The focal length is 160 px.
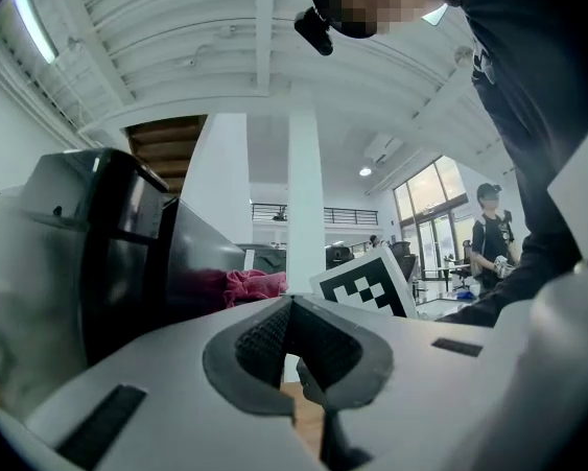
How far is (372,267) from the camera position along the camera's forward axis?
0.12 m

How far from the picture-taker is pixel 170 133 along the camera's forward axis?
4.803ft

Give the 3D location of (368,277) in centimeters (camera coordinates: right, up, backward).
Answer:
(5.9, -3.4, -11.9)

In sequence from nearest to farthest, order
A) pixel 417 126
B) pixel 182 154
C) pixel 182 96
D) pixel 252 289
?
pixel 252 289, pixel 182 96, pixel 417 126, pixel 182 154

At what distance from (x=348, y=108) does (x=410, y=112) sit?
3.133 feet

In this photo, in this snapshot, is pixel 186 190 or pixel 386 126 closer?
pixel 186 190

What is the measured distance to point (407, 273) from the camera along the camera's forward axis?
5.389 feet

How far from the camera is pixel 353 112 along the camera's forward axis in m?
1.31

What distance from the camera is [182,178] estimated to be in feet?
6.61

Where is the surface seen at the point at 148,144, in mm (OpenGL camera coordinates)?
(-2095, 1260, -1533)

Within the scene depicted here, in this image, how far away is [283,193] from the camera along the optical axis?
6892 mm

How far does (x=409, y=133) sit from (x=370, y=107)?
632 millimetres

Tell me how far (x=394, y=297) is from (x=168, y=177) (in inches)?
115.13

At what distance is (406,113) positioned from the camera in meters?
1.40

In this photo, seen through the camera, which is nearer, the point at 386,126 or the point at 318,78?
the point at 318,78

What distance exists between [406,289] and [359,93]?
206.7 centimetres

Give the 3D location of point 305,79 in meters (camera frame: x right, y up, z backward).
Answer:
(0.131, 1.575, -1.164)

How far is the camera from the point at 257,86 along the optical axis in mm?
1088

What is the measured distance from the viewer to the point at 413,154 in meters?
4.35

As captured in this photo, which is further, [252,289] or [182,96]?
[182,96]

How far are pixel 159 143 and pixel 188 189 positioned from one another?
1429 mm

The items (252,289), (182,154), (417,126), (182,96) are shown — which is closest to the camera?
(252,289)
